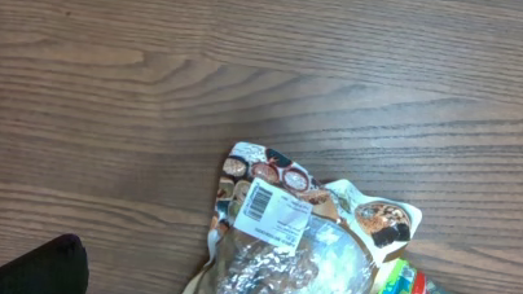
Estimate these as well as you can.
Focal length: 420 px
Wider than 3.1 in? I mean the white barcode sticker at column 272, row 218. no
